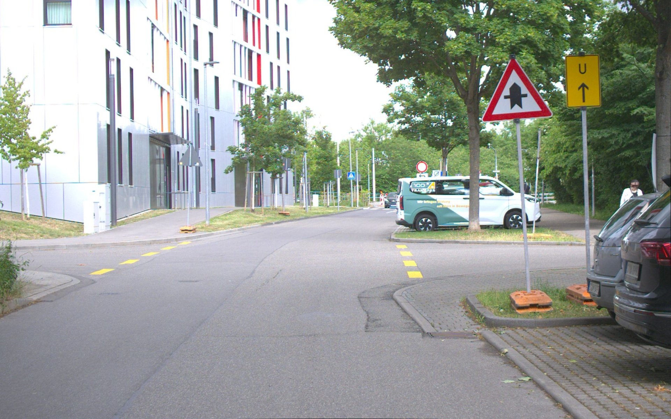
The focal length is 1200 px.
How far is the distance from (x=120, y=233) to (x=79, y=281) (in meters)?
19.0

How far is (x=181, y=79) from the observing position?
2570 inches

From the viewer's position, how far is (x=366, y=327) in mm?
13685

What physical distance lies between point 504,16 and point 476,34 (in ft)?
16.1

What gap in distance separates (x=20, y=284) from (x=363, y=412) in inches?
304

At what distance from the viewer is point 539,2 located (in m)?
32.0

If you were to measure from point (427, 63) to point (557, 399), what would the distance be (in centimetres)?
2874

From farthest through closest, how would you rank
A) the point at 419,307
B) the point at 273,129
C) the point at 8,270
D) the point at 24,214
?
the point at 273,129
the point at 24,214
the point at 419,307
the point at 8,270

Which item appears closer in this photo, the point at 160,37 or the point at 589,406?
the point at 589,406

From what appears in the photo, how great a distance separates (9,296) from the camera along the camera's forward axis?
1443 centimetres

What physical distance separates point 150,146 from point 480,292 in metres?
37.5

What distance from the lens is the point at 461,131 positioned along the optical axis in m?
62.1

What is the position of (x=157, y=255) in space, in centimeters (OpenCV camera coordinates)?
(-422, 119, 2881)

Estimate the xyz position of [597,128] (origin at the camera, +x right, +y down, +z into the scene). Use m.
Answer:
(9.09, -2.62, 41.17)

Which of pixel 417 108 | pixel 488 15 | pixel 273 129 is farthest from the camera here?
pixel 417 108

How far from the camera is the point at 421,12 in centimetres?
3363

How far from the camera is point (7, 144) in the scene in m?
43.1

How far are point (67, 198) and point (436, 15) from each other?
55.8 ft

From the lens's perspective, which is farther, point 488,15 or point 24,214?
point 24,214

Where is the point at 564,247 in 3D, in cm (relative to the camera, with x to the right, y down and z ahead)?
(566, 103, 2934)

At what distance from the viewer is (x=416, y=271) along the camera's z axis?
22579mm

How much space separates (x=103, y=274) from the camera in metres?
22.5
